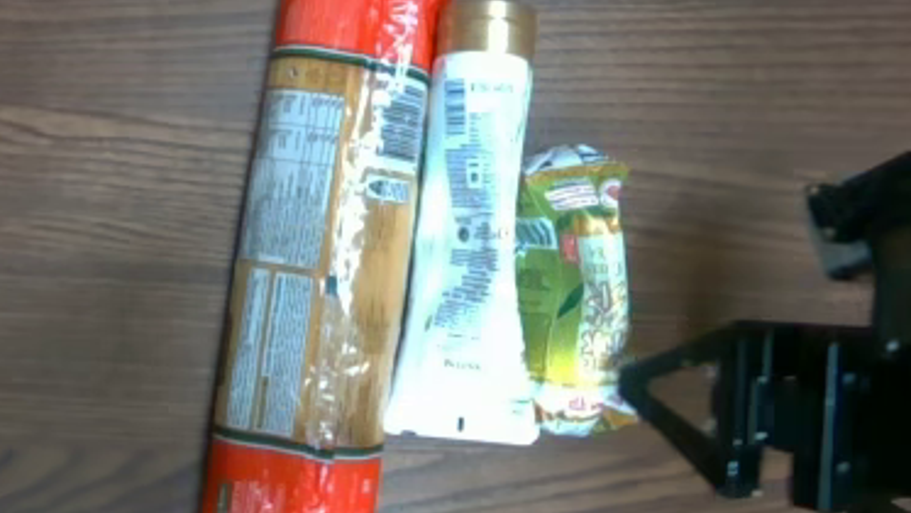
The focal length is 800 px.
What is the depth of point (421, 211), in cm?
37.9
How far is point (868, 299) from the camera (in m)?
0.457
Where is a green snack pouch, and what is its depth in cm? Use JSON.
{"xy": [575, 294], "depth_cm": 37.4}
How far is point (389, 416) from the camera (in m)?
0.391
